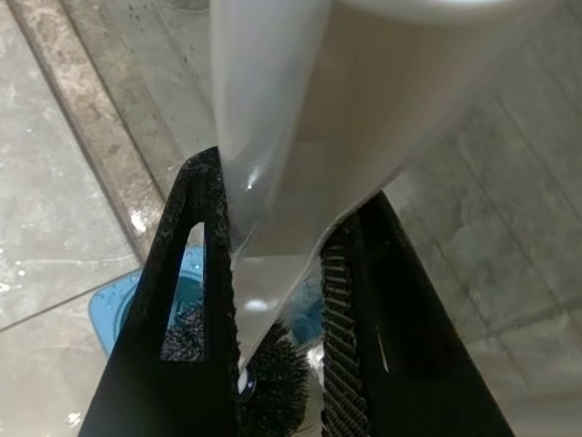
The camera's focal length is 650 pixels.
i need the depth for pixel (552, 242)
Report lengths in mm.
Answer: 739
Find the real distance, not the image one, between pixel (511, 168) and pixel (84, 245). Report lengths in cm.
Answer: 47.8
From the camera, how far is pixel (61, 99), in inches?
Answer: 25.3
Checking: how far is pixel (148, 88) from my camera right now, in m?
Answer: 0.655
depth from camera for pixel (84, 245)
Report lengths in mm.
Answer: 627
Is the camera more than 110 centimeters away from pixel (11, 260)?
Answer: no
